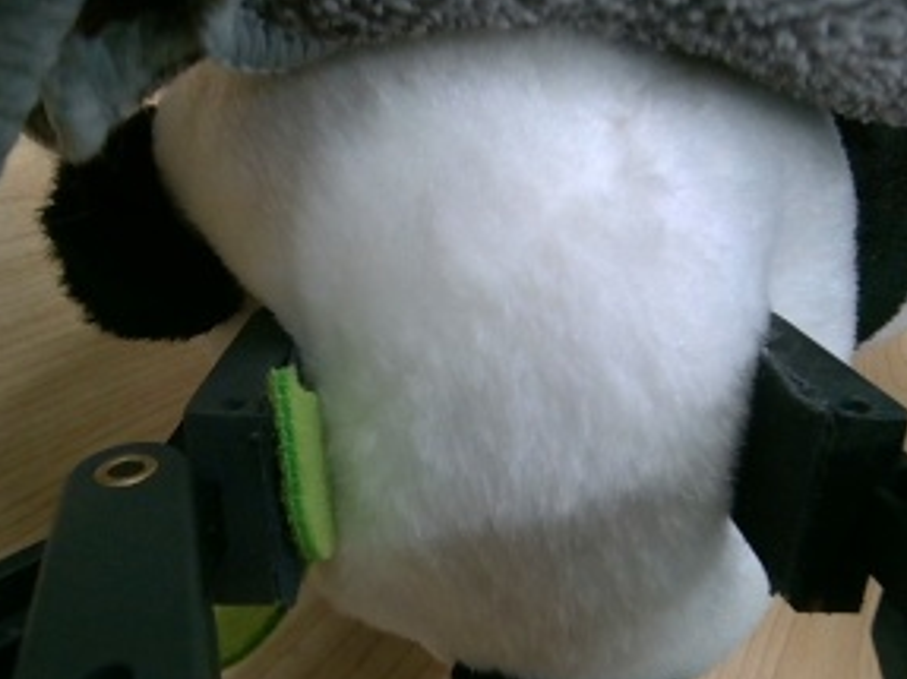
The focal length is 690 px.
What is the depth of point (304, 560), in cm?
8.9
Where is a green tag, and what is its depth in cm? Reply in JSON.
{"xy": [301, 459], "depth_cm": 8.3}
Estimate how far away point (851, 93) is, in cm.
9.3
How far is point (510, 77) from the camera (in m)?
0.093
